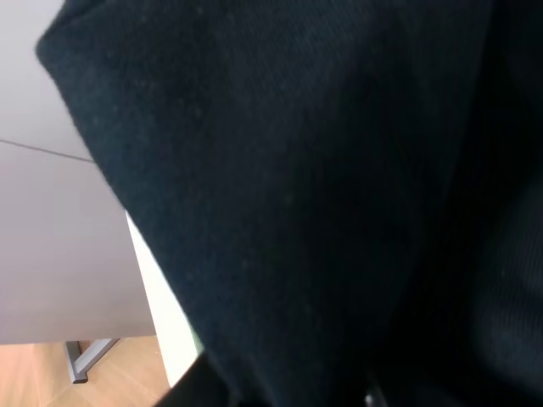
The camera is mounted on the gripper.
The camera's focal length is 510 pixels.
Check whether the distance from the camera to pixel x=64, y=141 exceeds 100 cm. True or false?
false
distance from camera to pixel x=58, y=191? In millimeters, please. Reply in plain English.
In camera coordinates, pixel x=58, y=191 has a depth of 463 mm.
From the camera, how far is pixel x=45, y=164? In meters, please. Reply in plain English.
In this image, the depth of pixel x=45, y=164 is roughly 0.423 m.
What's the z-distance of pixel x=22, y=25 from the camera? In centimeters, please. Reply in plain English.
Looking through the camera, pixel x=22, y=25 is about 29.6 cm away.
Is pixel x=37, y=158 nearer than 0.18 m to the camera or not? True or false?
false
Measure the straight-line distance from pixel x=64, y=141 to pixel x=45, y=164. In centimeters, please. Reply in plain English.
As the crow flies, pixel x=64, y=141 to pixel x=45, y=164 is 3.3 cm.
